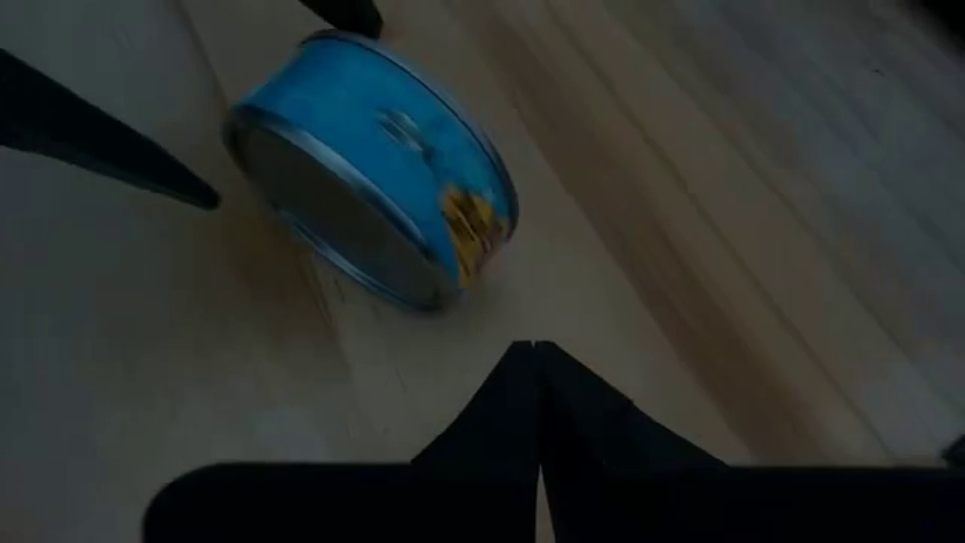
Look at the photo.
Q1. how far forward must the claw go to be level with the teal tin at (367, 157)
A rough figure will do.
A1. 2 centimeters.

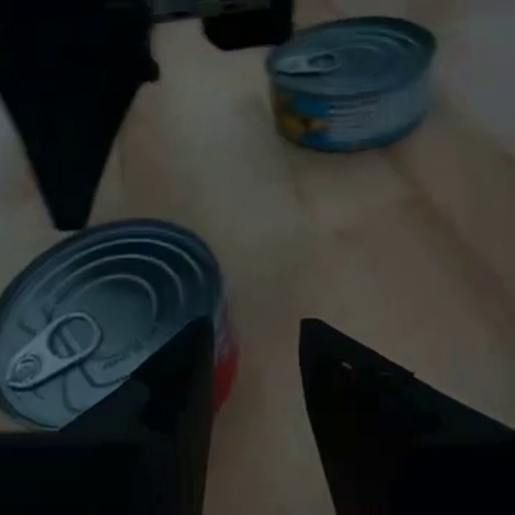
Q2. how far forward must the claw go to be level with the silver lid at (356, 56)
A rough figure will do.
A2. 16 centimeters.

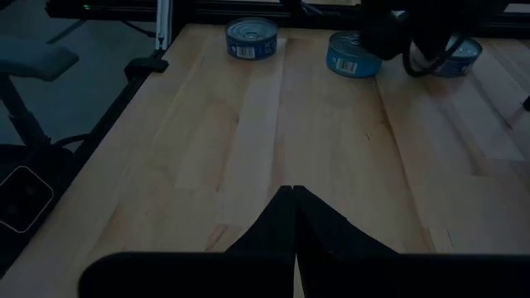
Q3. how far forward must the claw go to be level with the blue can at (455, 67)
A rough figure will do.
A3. 32 centimeters.

